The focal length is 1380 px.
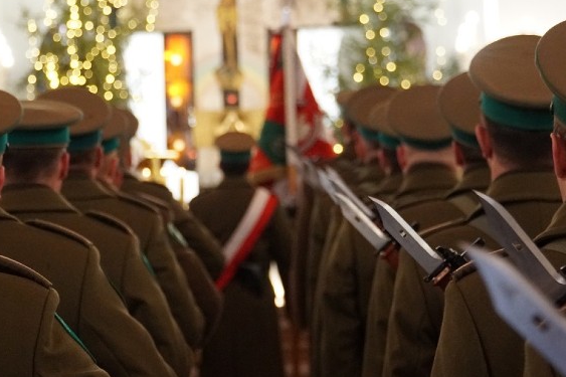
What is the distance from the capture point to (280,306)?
554 inches

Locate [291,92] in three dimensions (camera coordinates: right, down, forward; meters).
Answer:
(0.07, -0.82, 11.80)

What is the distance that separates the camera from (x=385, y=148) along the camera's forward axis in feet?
20.8

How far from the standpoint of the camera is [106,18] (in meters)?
19.2

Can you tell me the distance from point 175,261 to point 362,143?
11.8 feet

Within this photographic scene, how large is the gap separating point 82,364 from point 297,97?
9.49 meters

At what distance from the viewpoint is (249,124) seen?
22516 millimetres

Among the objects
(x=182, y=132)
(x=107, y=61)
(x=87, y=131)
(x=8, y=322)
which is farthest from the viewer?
(x=182, y=132)

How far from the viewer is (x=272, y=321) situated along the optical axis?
846cm

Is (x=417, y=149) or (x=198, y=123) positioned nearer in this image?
(x=417, y=149)

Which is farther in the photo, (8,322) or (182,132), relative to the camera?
(182,132)

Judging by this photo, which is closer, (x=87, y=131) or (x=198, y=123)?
(x=87, y=131)

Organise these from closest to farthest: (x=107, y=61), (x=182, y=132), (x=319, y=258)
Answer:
(x=319, y=258) → (x=107, y=61) → (x=182, y=132)

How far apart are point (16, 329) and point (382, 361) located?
7.28ft

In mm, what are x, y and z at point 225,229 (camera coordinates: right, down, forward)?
(-351, 253, 8451)

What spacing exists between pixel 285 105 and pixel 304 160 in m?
2.30

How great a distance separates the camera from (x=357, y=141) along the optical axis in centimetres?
895

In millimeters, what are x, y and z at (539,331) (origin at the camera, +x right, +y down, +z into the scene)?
(227, 127, 1229)

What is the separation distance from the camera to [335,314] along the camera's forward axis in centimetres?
559

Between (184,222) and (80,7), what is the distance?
1245 centimetres

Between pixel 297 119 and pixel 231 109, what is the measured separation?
10.9m

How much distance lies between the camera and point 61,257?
3.25 metres

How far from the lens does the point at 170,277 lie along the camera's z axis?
16.4 ft
